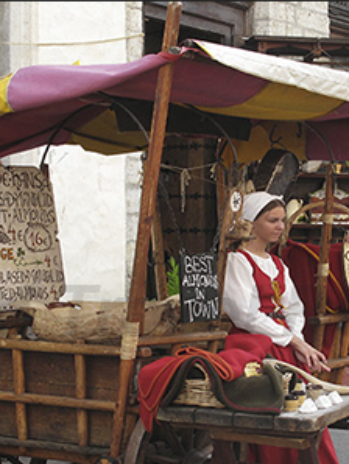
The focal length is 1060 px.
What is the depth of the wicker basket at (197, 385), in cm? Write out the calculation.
Edge pixels: (171, 402), (222, 403)
True size: about 21.0 cm
Apparent size = sqrt((222 - 171)^2 + (403 - 402)^2) = 51 px
Depth = focal length * true size / apparent size = 1060 * 21.0 / 51 = 436.5 cm
